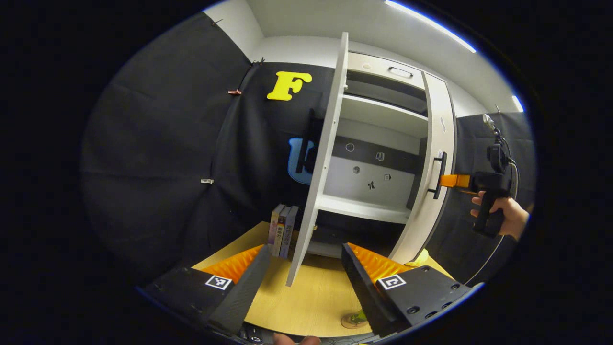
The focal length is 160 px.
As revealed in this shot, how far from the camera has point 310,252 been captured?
50.6 cm

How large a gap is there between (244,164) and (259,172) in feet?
0.406

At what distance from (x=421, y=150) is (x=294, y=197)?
827 mm

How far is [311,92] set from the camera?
0.916 meters

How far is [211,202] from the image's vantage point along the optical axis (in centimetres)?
86.9

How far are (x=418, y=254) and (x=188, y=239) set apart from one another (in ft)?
3.980

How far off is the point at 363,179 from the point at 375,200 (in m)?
0.141

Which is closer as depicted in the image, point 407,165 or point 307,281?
point 307,281

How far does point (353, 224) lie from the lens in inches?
29.07

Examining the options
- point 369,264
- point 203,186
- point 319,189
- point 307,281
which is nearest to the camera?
point 369,264

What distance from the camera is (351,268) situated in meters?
0.103

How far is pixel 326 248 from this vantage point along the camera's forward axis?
53.7 centimetres

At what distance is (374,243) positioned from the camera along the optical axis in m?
0.617

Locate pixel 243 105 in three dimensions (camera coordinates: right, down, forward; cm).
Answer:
(-43.8, -54.5, 89.7)

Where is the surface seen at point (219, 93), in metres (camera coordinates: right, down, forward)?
(-0.552, -0.588, 0.723)

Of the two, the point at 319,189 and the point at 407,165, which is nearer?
the point at 319,189

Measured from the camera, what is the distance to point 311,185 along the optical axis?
0.254 metres

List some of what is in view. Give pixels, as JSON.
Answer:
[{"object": "desk", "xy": [307, 301]}]
